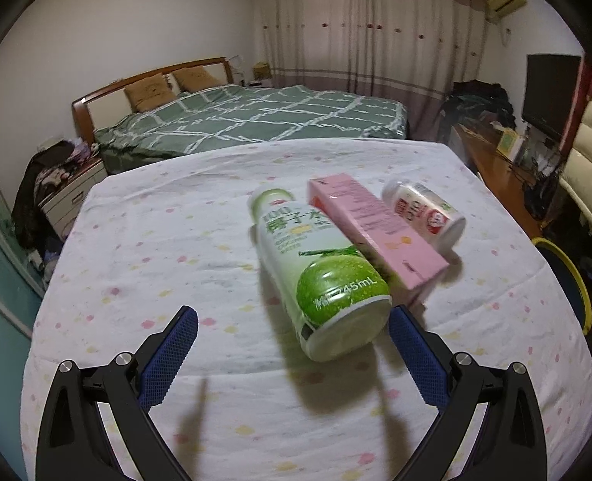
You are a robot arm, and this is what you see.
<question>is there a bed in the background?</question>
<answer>yes, there is</answer>
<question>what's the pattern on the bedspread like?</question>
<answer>it has pale lines criss-crossing over a green background.</answer>
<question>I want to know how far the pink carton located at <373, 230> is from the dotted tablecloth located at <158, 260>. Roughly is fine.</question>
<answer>181 mm</answer>
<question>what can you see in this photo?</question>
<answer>a bottle, a box and a small can-like container on a covered table, with a bed, curtains and a tv behind.</answer>
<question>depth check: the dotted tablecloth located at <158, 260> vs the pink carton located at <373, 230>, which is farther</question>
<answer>the dotted tablecloth</answer>
